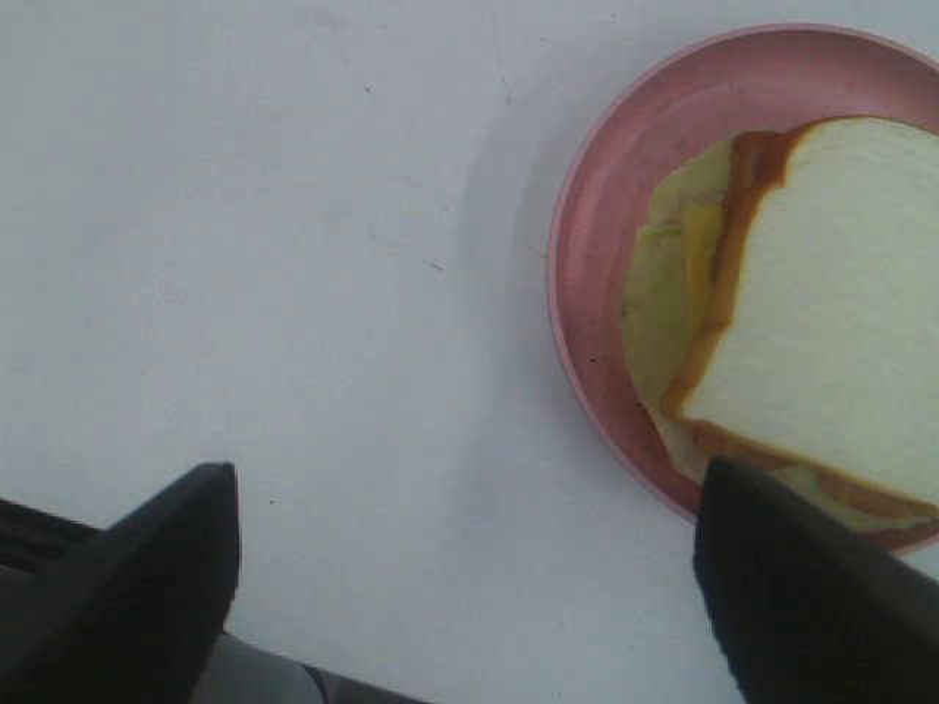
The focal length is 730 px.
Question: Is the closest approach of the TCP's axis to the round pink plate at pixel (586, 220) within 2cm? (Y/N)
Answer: N

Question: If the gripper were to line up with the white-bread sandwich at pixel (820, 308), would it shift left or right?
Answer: Pretty sure it's right.

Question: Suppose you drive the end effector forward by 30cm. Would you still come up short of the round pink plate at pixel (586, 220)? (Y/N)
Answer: N

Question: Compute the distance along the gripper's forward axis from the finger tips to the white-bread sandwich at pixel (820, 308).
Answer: 14.2cm forward.

